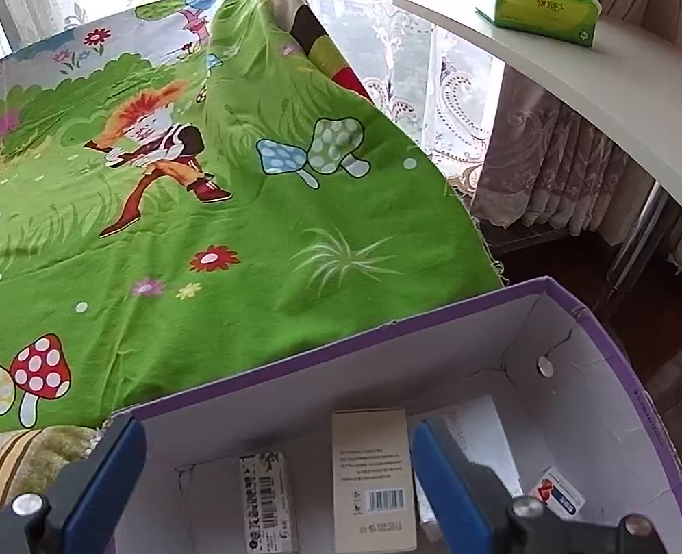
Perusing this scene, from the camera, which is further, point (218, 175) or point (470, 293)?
point (218, 175)

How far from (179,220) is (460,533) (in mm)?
307

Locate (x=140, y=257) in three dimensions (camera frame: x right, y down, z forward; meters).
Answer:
(-0.150, -0.017, 0.293)

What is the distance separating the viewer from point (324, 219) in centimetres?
29.2

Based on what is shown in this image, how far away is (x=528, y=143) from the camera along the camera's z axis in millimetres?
854

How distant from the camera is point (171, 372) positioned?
22.3 cm

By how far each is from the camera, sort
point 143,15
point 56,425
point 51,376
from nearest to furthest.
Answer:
point 56,425 → point 51,376 → point 143,15

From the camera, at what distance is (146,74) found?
0.48 m

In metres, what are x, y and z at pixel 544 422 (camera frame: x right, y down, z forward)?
(0.168, 0.112, 0.299)

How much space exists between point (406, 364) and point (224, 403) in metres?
0.12

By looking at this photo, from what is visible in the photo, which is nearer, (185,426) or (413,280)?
(185,426)

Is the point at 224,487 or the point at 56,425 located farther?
the point at 224,487

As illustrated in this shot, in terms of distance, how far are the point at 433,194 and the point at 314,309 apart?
122 millimetres

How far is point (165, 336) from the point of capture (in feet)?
0.78

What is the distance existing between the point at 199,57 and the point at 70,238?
0.29 m

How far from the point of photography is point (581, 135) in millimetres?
833

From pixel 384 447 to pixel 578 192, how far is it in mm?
955

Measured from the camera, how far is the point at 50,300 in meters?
0.27

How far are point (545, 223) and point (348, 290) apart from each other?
3.236 ft

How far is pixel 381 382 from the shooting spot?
10.92 inches

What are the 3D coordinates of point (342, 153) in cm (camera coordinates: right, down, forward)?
(0.3, -10.0, 33.2)

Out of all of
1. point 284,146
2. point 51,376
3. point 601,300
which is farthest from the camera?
point 601,300

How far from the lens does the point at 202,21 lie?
0.51 m
